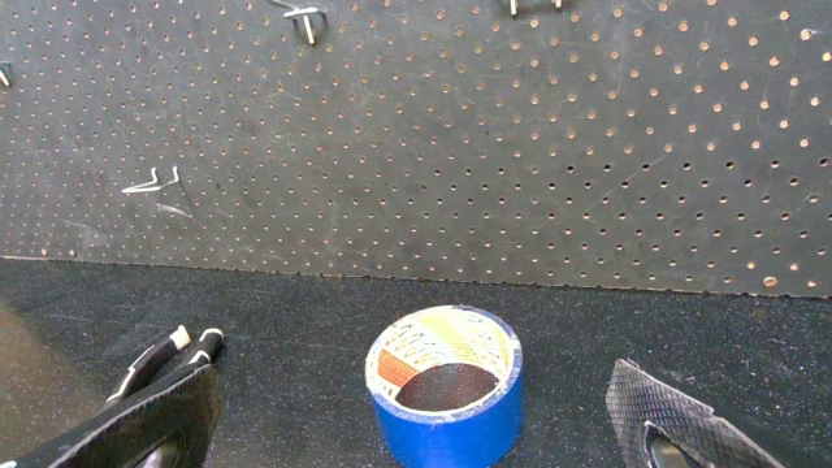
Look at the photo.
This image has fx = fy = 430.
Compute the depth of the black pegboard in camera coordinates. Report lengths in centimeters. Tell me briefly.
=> The camera is 29.1 cm from the black pegboard.
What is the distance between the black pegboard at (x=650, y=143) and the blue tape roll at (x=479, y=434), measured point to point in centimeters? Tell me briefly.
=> I'd say 22.3 cm.
